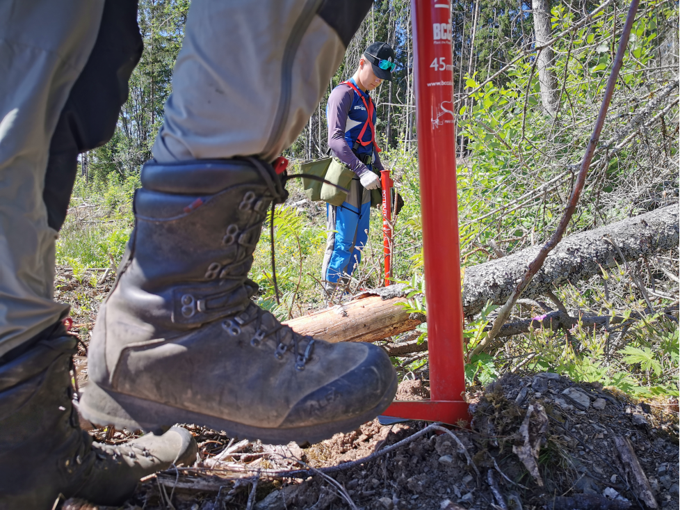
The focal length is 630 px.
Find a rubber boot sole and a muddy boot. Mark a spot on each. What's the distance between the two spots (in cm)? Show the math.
Rubber boot sole: pixel (170, 415), depth: about 61.8 cm
Muddy boot: pixel (216, 322), depth: about 60.8 cm
Offset in the image plane: about 10.4 cm
Depth offset = 61.8 - 60.8 = 1.0 cm
Distance = sqrt(offset in the image plane^2 + depth offset^2) = sqrt(10.4^2 + 1.0^2) = 10.4 cm
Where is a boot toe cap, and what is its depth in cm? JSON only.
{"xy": [349, 393], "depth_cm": 60.9}
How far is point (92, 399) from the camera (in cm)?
62.7
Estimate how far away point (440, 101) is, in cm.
68.9
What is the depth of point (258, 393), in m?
0.608
